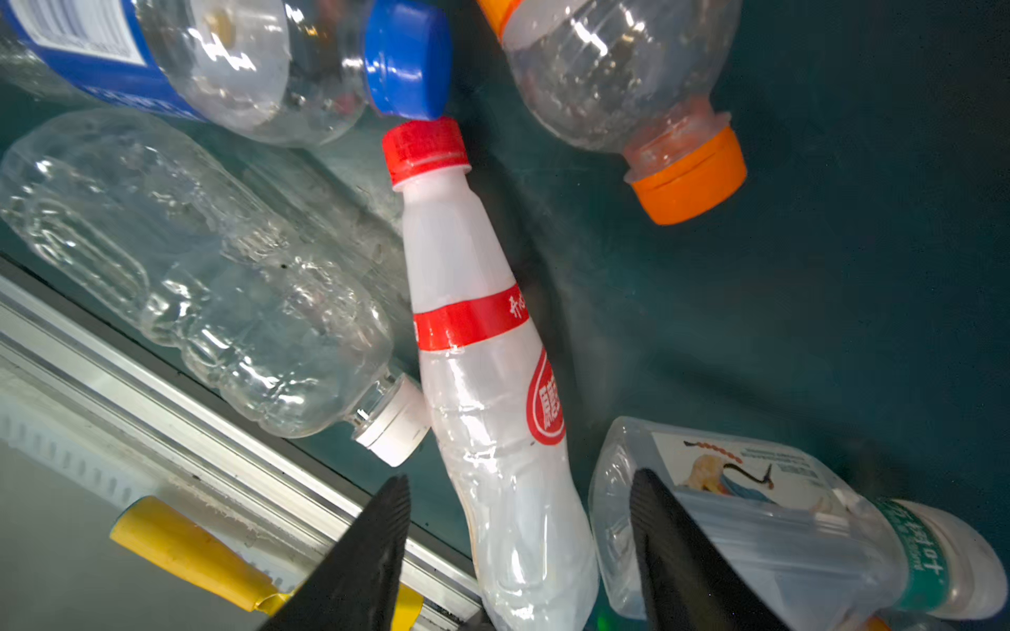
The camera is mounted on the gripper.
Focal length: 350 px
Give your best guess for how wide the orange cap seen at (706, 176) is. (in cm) 1.6 cm
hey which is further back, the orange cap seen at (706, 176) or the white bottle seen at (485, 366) The white bottle
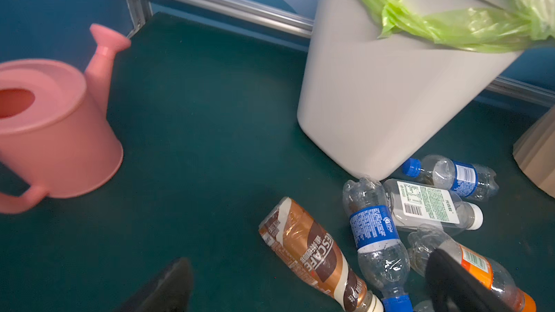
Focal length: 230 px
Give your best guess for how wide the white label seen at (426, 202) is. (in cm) 5.1 cm
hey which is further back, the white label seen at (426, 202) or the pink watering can The white label
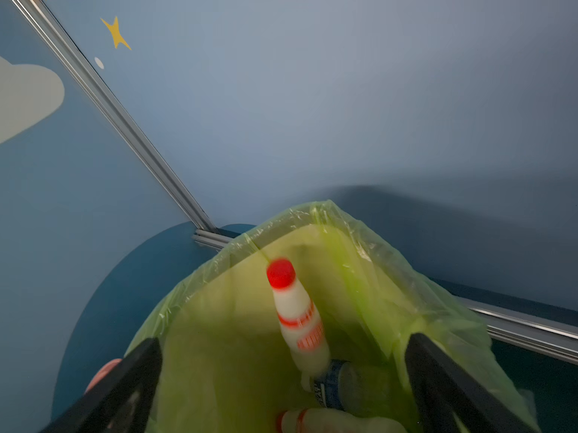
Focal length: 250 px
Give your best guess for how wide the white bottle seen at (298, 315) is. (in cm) 4.6 cm
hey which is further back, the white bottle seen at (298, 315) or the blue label The blue label
